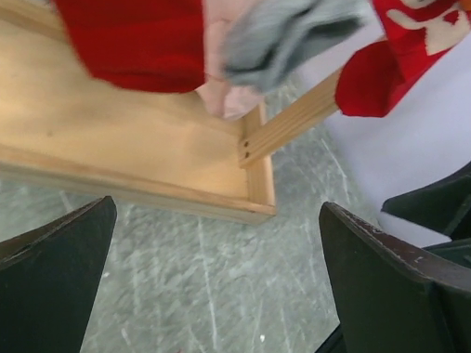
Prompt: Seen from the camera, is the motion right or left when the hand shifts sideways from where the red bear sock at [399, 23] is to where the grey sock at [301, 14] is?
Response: Left

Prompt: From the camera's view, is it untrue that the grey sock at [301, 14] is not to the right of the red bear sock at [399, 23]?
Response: No

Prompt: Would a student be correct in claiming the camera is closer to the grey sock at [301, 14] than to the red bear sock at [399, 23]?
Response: Yes

